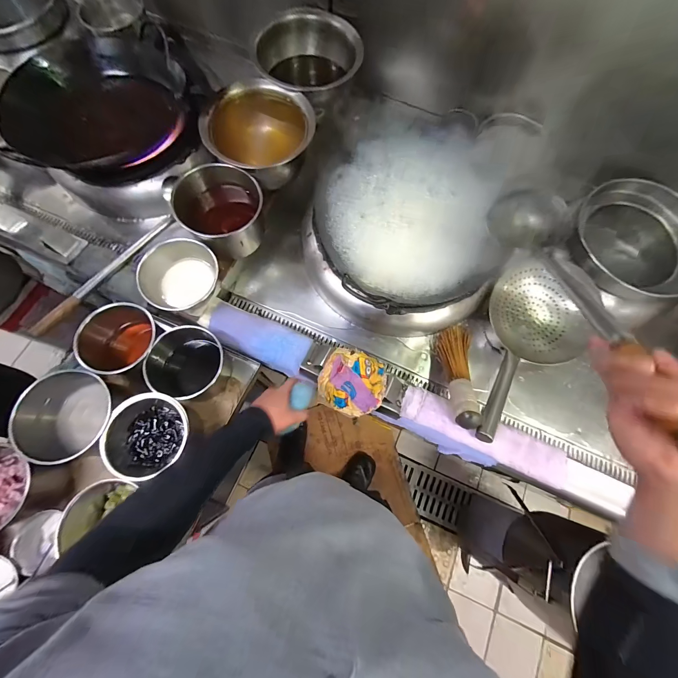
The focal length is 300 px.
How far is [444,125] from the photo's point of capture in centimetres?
64.8

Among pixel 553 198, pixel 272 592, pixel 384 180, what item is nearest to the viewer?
pixel 272 592

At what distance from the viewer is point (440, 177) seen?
675 millimetres

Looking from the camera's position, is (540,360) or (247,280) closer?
(540,360)

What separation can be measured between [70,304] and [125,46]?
2.502ft

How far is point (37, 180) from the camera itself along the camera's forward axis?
3.388ft

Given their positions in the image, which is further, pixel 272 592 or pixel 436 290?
pixel 436 290

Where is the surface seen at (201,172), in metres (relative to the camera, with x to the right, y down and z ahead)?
(-0.317, -0.384, 0.685)

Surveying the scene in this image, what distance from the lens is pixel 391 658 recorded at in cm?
19.4

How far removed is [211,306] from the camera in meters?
0.723

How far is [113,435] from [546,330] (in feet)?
3.320

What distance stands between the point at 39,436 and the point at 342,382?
0.632 meters

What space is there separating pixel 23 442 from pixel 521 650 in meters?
1.820

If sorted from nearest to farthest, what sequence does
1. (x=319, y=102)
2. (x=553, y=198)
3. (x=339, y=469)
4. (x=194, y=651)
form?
1. (x=194, y=651)
2. (x=553, y=198)
3. (x=319, y=102)
4. (x=339, y=469)

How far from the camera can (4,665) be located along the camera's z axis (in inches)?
5.57

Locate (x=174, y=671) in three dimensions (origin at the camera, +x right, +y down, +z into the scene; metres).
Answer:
(-0.081, 0.165, 0.147)

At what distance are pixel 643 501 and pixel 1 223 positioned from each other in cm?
131.6

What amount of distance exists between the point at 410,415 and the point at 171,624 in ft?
1.702

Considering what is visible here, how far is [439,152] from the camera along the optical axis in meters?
0.666

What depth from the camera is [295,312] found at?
0.804m

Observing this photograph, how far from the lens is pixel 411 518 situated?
52.18 inches

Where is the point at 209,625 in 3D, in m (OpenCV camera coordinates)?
(-0.073, 0.163, 0.168)

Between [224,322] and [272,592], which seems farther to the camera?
[224,322]
